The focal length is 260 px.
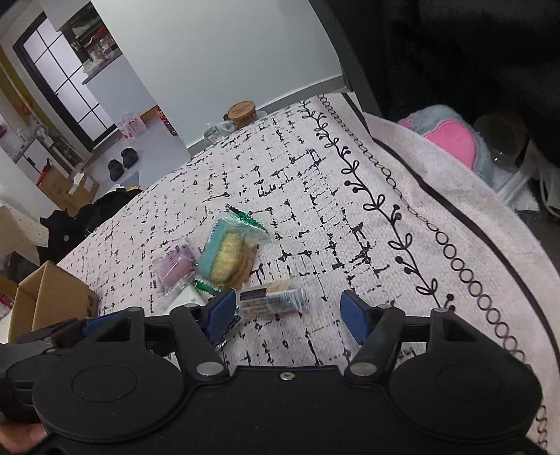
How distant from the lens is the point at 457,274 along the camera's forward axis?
146 mm

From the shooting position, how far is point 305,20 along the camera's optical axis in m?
0.929

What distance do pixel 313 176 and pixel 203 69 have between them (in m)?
1.112

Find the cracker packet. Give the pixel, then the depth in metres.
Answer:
(229,259), 0.204 metres

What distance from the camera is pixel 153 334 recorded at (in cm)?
8.0

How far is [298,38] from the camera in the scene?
0.998 metres

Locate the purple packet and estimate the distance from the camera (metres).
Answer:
[175, 268], 0.231 metres

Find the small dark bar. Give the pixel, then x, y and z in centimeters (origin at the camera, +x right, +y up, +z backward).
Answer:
[273, 298], at (-0.9, -4.4, -16.8)

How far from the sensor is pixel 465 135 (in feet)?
0.526

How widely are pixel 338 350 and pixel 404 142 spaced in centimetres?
17.5

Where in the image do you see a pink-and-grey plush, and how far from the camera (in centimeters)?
(452, 137), 16.6 centimeters

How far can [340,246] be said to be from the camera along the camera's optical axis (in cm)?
20.1

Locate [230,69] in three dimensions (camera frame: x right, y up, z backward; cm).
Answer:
(-26.7, 76.0, -104.2)

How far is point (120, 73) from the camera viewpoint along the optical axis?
5.369 feet

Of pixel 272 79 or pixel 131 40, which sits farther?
pixel 272 79

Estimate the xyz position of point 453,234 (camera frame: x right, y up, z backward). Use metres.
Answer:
(0.119, -0.003, -0.160)

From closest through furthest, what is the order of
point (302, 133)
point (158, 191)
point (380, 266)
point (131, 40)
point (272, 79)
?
point (380, 266) < point (302, 133) < point (158, 191) < point (131, 40) < point (272, 79)

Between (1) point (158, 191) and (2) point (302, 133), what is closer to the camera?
(2) point (302, 133)

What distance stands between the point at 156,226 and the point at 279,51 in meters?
1.120

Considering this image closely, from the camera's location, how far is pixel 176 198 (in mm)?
323

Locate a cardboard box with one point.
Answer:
(49, 298)

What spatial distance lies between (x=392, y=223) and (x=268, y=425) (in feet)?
0.553
